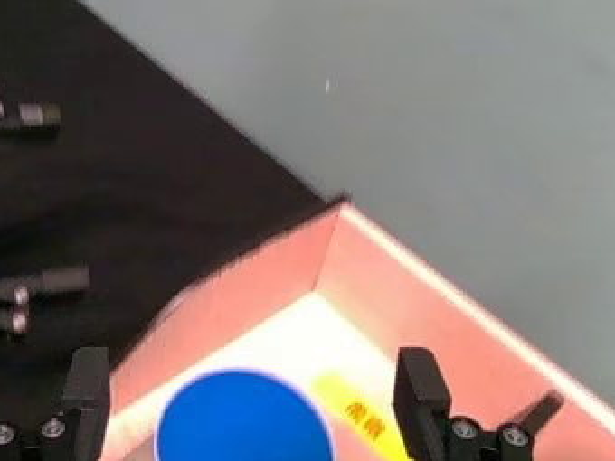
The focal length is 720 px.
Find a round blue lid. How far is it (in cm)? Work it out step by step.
Location: (243, 442)
Endpoints: (156, 445), (329, 439)
Size in the image = sqrt((329 - 156)^2 + (445 - 439)^2) = 173 px
Physical size: about 4.9 cm
Depth = focal length * physical size / size in the image = 720 * 4.9 / 173 = 20.4 cm
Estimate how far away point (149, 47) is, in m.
0.65
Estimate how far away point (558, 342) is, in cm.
41.4
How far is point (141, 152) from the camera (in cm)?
53.5
